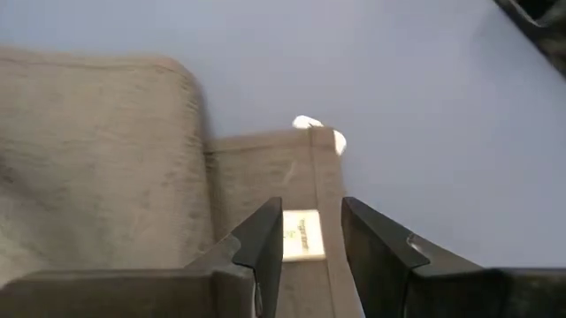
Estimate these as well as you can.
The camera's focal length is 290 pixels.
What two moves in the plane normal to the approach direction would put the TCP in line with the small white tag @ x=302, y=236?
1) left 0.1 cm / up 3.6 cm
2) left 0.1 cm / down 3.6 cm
2) left 0.1 cm / down 3.6 cm
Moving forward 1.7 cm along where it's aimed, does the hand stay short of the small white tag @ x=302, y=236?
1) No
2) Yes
2) Yes
